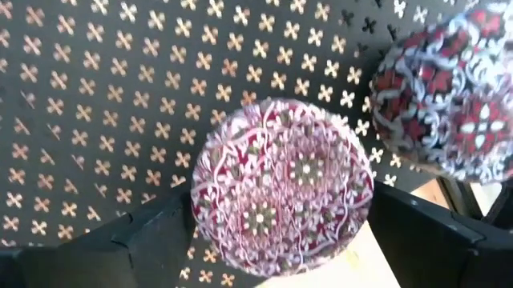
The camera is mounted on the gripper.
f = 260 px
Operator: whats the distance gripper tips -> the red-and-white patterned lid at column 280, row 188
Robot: Distance from the claw tips to the red-and-white patterned lid at column 280, row 188 is estimated at 2.5 cm.
